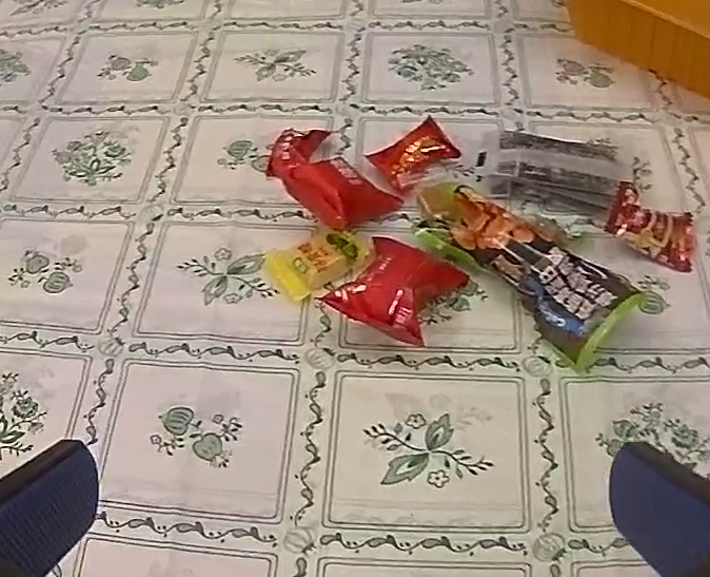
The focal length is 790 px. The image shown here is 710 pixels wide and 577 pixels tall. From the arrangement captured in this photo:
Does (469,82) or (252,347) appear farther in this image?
(469,82)

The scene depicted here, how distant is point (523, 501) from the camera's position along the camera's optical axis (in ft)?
1.024

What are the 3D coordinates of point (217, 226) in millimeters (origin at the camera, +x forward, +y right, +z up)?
(410, -72, 33)

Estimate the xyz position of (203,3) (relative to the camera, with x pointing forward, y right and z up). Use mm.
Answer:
(536, -110, 205)

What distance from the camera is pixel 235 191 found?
0.426 meters

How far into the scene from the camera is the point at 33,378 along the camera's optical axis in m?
0.356

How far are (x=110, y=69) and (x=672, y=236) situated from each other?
370mm

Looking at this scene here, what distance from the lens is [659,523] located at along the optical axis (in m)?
0.112

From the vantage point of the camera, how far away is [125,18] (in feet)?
1.737

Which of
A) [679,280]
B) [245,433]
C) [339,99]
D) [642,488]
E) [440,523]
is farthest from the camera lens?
[339,99]

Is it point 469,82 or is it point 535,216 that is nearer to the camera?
point 535,216

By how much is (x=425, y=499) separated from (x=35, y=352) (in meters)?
0.199

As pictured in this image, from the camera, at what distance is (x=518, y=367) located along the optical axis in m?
0.352

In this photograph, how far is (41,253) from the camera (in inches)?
15.87

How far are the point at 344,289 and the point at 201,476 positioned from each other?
10.3cm

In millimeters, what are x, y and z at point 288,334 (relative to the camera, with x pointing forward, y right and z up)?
(368, -31, -22)

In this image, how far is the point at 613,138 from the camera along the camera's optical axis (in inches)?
17.34

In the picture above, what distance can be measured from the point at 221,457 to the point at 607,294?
183 mm

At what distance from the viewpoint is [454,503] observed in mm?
313

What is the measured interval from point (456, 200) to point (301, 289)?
3.49 inches

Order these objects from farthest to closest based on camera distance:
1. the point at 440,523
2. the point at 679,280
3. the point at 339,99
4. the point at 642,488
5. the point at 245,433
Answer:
the point at 339,99, the point at 679,280, the point at 245,433, the point at 440,523, the point at 642,488

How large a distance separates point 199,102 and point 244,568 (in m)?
0.291

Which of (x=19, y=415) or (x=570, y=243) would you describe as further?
(x=570, y=243)
